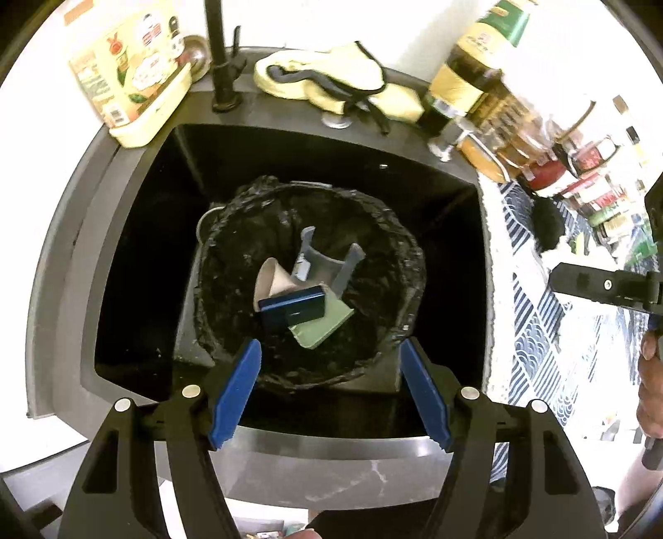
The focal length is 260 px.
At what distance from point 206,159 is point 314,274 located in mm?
231

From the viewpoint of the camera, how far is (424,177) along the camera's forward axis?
0.30 metres

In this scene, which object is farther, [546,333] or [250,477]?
[546,333]

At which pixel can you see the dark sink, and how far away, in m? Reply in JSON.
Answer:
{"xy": [137, 232], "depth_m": 0.220}

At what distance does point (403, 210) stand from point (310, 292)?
0.19 metres

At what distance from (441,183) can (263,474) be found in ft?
1.25

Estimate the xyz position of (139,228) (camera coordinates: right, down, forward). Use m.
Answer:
(-0.216, -0.054, 0.222)

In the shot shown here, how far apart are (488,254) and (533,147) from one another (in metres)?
0.16

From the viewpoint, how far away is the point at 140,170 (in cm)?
21.1

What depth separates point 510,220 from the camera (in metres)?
0.28

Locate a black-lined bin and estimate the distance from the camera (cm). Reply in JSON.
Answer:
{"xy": [232, 265], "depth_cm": 32.9}

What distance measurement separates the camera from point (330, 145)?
270mm

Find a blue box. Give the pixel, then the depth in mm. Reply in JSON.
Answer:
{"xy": [292, 307], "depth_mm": 336}

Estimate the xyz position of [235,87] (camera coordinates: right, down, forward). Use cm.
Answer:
(-13.3, -25.9, 26.0)

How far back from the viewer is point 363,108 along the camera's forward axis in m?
0.27

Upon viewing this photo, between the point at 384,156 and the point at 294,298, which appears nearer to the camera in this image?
the point at 384,156

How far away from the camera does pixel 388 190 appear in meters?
0.33

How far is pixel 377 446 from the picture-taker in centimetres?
19.0

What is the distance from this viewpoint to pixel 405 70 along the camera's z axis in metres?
0.27

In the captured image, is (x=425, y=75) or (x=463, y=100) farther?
(x=425, y=75)
